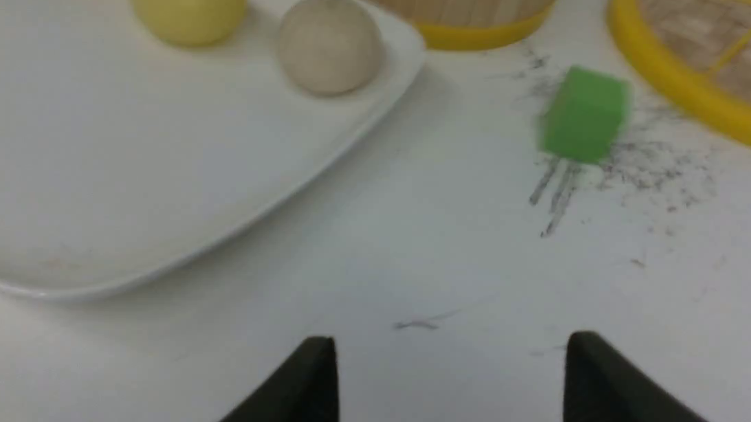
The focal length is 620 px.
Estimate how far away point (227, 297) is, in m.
0.236
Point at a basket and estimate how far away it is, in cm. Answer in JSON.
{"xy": [477, 3], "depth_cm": 36.9}
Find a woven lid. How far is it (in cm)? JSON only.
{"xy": [743, 56], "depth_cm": 41.7}
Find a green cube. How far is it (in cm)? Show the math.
Pixel: (584, 118)
Edge pixels: (566, 158), (604, 75)
Span in pixels = sqrt((604 - 566)**2 + (158 - 75)**2) = 91 px
Physical span ~ 4.9 cm
Depth = focal length * physical span / span in pixels = 620 * 4.9 / 91 = 33.4 cm
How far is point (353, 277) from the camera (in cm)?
25.7
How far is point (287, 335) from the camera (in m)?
0.232
